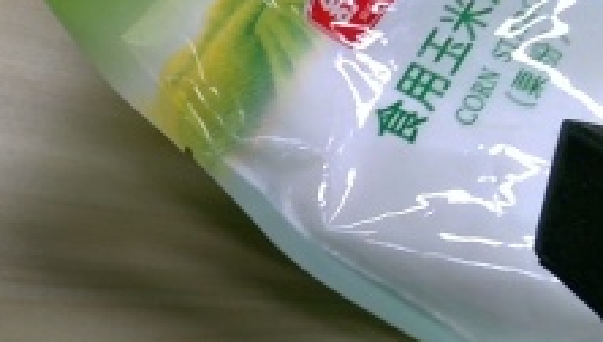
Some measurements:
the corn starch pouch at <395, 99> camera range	139 millimetres
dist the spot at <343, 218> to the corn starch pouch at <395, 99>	31 millimetres
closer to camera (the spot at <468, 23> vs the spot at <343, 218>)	The spot at <343, 218>
